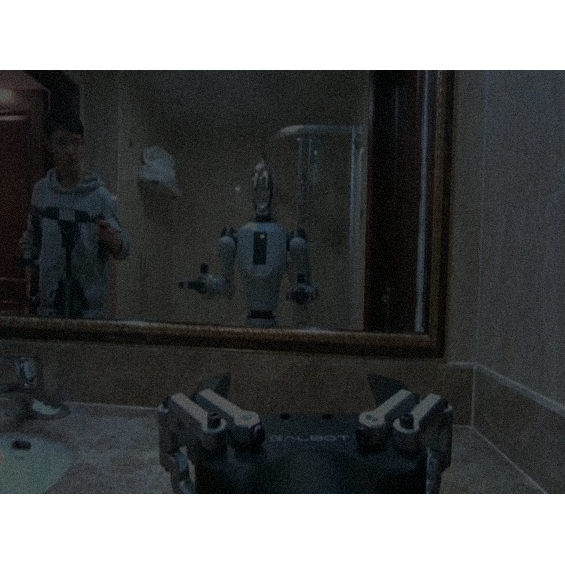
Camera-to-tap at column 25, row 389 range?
27.4 inches

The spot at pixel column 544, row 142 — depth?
20.7 inches

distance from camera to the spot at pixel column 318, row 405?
29.8 inches

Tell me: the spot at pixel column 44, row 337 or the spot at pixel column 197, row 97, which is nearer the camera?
the spot at pixel column 44, row 337

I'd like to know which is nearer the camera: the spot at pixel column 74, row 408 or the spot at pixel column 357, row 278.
the spot at pixel column 74, row 408

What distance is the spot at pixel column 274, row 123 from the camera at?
121.4 inches

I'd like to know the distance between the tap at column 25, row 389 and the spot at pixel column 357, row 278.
80.3 inches

